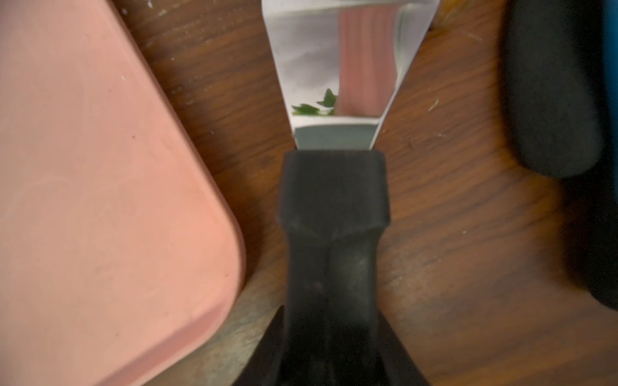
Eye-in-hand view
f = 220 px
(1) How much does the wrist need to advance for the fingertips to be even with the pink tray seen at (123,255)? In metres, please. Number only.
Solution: 0.016
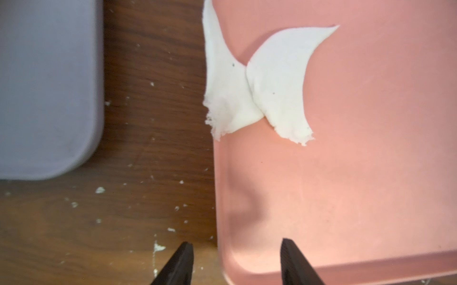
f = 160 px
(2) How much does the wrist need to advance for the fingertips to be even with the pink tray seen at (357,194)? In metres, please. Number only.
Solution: 0.036
